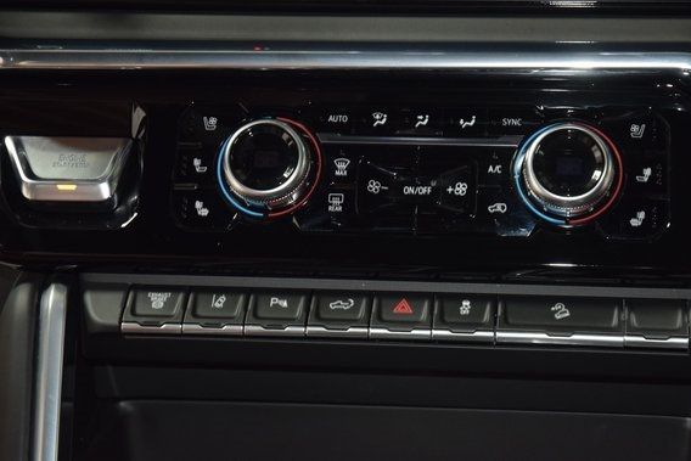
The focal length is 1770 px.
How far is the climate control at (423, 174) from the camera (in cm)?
66.4
